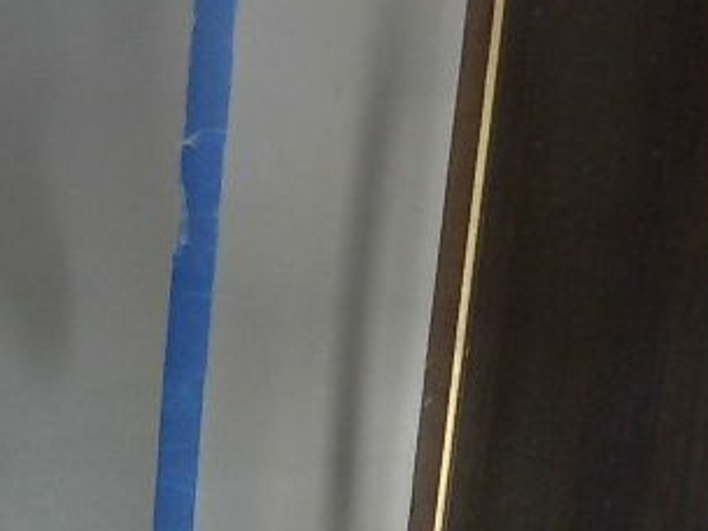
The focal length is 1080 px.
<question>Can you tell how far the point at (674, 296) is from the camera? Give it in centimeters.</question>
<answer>roughly 20.4 centimeters</answer>
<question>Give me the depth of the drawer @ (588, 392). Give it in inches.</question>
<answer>roughly 8.7 inches</answer>
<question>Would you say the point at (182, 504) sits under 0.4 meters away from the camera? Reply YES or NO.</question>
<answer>YES</answer>
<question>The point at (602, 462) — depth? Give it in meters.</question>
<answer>roughly 0.217 meters</answer>
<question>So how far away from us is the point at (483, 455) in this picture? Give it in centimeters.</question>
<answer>roughly 25.0 centimeters</answer>
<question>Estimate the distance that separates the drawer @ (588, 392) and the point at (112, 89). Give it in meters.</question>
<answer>roughly 0.117 meters</answer>
